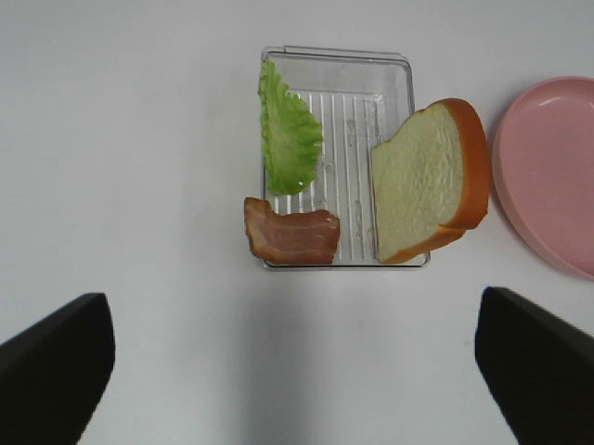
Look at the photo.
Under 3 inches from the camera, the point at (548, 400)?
no
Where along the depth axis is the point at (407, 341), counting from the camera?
15.3 inches
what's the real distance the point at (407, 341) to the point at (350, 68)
9.6 inches
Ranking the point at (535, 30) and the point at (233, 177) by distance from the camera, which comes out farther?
the point at (535, 30)
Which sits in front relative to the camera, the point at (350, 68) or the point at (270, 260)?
the point at (270, 260)
